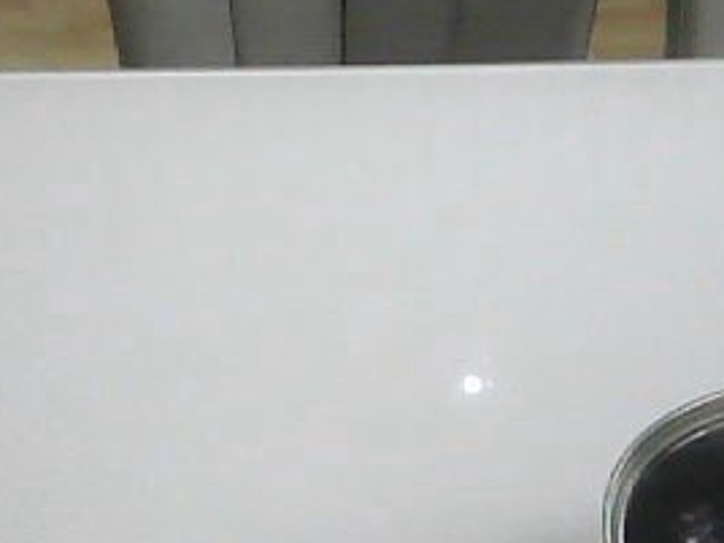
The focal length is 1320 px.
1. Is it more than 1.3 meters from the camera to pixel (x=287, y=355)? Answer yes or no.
No
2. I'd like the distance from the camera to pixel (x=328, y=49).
That's 1.288 meters.
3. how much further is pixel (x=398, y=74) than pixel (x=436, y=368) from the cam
Roughly 0.274 meters.
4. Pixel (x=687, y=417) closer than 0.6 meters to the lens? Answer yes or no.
Yes
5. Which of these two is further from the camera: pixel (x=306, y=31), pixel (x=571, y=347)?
Pixel (x=306, y=31) is the farther one.
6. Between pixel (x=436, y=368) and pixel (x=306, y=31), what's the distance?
Around 0.733 meters.
